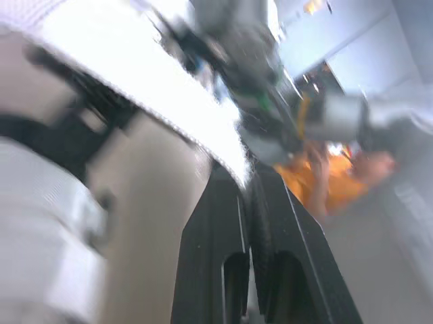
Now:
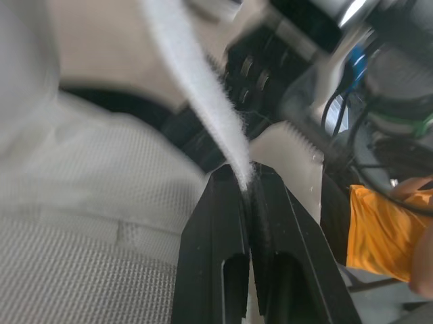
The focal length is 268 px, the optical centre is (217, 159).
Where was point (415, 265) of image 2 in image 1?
hidden
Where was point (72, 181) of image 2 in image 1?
out of view
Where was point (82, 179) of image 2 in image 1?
out of view
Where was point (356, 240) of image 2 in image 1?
hidden
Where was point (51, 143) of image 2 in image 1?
out of view
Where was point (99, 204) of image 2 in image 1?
out of view
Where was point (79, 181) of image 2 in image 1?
out of view
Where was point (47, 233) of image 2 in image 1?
out of view
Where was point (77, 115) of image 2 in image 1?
out of view
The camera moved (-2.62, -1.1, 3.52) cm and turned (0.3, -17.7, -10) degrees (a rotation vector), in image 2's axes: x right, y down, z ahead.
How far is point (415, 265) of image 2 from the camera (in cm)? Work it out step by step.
In image 1: hidden, so can't triangulate
Estimated depth ~ 81.2 cm
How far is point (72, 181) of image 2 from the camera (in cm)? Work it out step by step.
In image 1: out of view, so can't triangulate
Estimated depth ~ 9.8 cm
